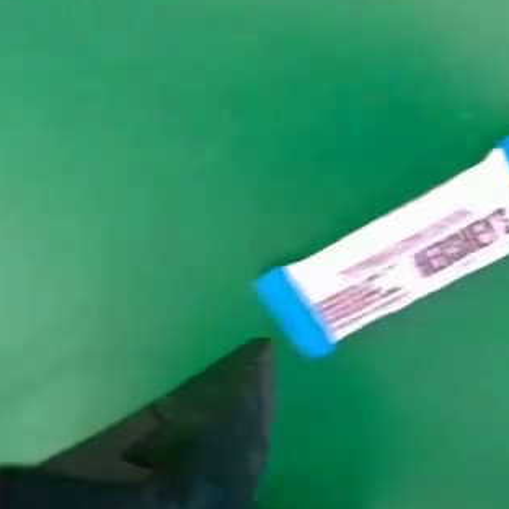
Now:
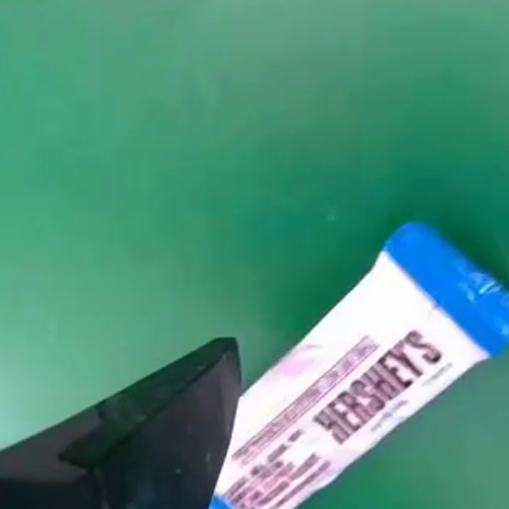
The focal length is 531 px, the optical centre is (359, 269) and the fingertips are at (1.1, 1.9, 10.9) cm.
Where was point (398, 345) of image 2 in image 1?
[489, 215]
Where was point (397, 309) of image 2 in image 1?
[495, 190]
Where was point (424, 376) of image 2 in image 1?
[498, 242]
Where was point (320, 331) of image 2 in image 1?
[432, 195]
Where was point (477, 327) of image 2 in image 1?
out of view
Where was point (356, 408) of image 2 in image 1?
[442, 255]
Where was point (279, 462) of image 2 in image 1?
[371, 285]
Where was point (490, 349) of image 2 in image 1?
out of view
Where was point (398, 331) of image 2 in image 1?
[491, 206]
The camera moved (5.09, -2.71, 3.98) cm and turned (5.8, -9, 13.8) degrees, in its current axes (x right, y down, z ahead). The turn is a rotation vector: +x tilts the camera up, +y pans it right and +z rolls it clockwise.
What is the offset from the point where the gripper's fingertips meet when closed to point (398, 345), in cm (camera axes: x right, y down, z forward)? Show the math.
In image 1: (489, 215)
Lens distortion: small
Corrected for the turn = (489, 215) rotated by (-5.8, 9, -13.8) degrees = (568, 226)
Shift in x = 568 - 398 = 170 px
Pixels from centre = 568 - 359 = 209 px
Depth = (focal length × move right - pixels from centre × move ahead) / shift = (531 × 5.09 - 209 × 3.98) / 170 = (2702.79 - 831.82) / 170 = 1870.97 / 170 = 11.0 cm
Right of the camera = (x - centre x) × depth / focal length = (398 - 359) × 11.0 / 531 = 0.8 cm
Down from the camera = (y - centre y) × depth / focal length = (345 - 269) × 11.0 / 531 = 1.6 cm
Offset = (right, down, depth) - fingertips = (0.8, 1.6, 11.0) - (1.1, 1.9, 10.9) = (-0.3, -0.3, 0.1) cm
Between the fingers? yes
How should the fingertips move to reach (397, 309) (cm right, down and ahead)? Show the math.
In image 1: (495, 190)
Lens distortion: small
Corrected for the turn = (495, 190) rotated by (-5.8, 9, -13.8) degrees = (567, 200)
Shift in x = 567 - 397 = 170 px
Pixels from centre = 567 - 359 = 208 px
Depth = (focal length × move right - pixels from centre × move ahead) / shift = (531 × 5.09 - 208 × 3.98) / 170 = (2702.79 - 827.84) / 170 = 1874.95 / 170 = 11.0 cm
Right of the camera = (x - centre x) × depth / focal length = (397 - 359) × 11.0 / 531 = 0.8 cm
Down from the camera = (y - centre y) × depth / focal length = (309 - 269) × 11.0 / 531 = 0.8 cm
Offset = (right, down, depth) - fingertips = (0.8, 0.8, 11.0) - (1.1, 1.9, 10.9) = (-0.3, -1.1, 0.1) cm
Between the fingers? yes
